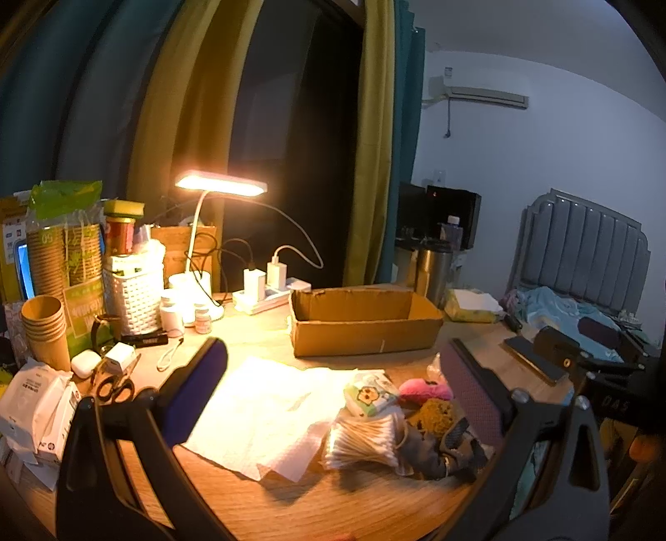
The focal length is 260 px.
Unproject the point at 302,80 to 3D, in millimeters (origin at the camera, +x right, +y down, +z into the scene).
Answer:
(-159, -1011, 1081)

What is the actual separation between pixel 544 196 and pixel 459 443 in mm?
2246

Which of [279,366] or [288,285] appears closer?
[279,366]

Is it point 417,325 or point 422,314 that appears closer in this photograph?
point 417,325

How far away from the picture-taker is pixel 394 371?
0.370m

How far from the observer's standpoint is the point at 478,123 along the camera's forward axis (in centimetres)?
174.6

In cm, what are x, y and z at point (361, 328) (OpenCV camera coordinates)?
(4.3, 8.7, 37.7)

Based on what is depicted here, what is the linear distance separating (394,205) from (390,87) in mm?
617

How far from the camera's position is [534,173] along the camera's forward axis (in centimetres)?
155.8

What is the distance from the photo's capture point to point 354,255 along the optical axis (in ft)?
3.796

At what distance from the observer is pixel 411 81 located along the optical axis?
4.741 feet

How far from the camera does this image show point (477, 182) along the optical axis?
6.124 feet

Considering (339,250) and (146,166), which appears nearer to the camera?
(146,166)

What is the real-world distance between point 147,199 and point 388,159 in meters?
1.034

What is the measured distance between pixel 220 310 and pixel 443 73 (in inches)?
103.50

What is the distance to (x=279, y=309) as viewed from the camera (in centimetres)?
54.3

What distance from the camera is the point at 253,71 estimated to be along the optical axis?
0.900 metres
